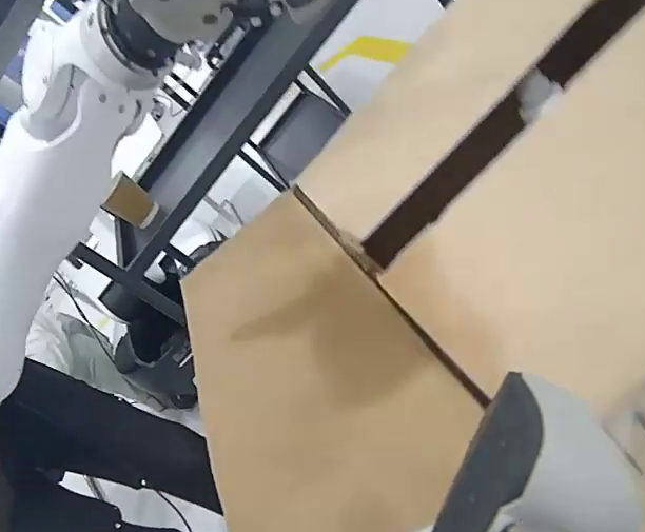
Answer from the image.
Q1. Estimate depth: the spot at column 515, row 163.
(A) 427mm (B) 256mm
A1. B

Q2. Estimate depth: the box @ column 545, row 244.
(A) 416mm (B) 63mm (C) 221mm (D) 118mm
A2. C

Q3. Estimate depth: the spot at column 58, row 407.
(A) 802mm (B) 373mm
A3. A

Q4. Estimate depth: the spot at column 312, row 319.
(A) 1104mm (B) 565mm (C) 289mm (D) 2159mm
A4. C

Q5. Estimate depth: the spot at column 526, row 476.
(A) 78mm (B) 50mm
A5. A

